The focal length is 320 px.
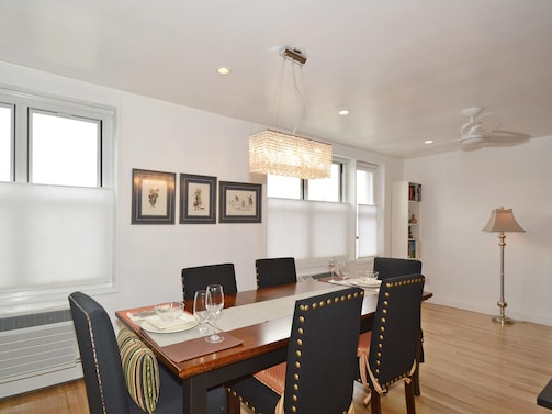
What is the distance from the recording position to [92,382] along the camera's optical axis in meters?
1.32

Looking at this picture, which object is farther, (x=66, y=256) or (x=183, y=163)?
(x=183, y=163)

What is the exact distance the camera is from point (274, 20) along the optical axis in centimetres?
187

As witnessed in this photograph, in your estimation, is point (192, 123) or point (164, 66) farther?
point (192, 123)

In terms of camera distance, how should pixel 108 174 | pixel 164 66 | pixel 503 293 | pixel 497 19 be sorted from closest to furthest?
pixel 497 19 < pixel 164 66 < pixel 108 174 < pixel 503 293

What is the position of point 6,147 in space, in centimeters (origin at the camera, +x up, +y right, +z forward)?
(48, -217, 238)

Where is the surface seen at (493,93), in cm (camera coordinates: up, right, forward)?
(101, 194, 308)

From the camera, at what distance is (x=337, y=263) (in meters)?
3.15

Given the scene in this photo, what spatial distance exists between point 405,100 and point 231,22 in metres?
1.99

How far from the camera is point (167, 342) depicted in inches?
57.2

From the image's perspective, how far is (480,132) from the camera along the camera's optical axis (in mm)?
3407

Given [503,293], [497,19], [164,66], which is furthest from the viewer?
[503,293]

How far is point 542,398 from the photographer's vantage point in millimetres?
933

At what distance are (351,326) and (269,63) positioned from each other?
6.12 ft

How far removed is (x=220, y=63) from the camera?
7.70 ft

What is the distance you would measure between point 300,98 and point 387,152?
292cm

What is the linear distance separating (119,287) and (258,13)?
2.39 m

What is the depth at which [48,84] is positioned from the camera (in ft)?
7.92

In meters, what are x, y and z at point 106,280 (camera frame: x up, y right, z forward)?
(-0.67, -1.54, 2.75)

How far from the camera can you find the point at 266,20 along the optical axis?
6.13 ft

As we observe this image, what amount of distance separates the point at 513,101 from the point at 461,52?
139 centimetres

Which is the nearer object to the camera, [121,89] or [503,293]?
[121,89]

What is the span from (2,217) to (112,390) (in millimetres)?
1886
